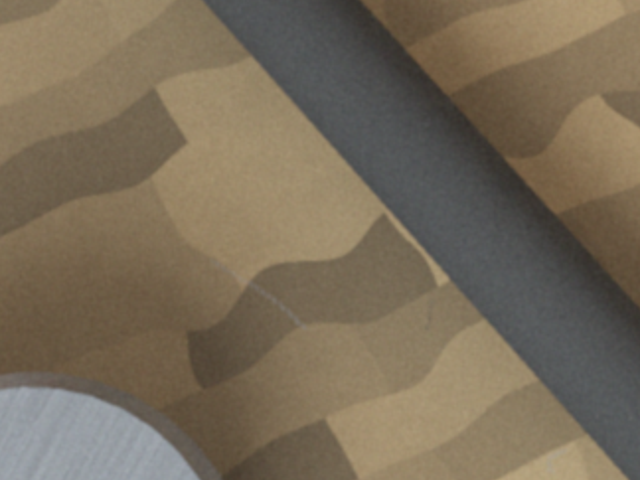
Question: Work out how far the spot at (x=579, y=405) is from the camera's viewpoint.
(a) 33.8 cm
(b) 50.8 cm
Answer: (b) 50.8 cm

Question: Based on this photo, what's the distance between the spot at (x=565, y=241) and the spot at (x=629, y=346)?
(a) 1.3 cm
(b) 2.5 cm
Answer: (b) 2.5 cm

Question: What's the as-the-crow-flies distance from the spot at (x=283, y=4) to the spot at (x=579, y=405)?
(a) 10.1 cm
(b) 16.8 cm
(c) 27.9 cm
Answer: (a) 10.1 cm

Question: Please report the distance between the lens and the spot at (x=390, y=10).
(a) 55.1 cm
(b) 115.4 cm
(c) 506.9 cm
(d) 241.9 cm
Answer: (a) 55.1 cm

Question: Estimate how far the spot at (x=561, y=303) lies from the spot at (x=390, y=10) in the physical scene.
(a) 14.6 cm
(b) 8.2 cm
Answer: (b) 8.2 cm

